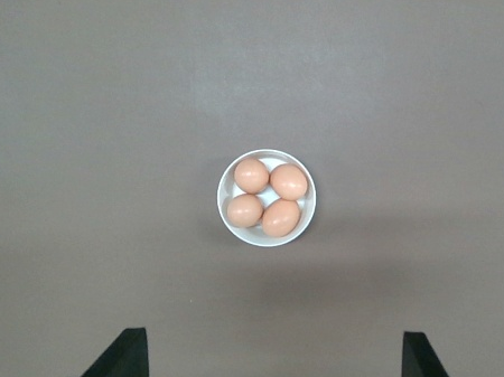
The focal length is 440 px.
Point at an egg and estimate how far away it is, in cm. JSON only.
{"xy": [280, 217], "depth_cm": 52.0}
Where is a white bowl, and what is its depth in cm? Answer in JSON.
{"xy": [271, 158], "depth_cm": 54.8}
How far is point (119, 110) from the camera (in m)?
0.554
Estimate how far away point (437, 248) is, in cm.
58.2
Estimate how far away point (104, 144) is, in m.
0.559
